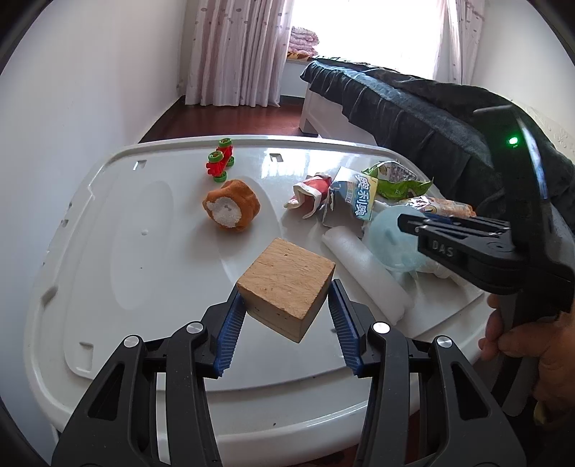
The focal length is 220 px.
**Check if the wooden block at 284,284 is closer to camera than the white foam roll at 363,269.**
yes

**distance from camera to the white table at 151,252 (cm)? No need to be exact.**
19

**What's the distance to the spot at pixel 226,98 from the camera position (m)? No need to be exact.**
1.52

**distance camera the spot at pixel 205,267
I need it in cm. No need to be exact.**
19

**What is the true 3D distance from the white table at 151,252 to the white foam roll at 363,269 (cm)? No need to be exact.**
21

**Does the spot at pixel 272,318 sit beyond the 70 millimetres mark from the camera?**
yes

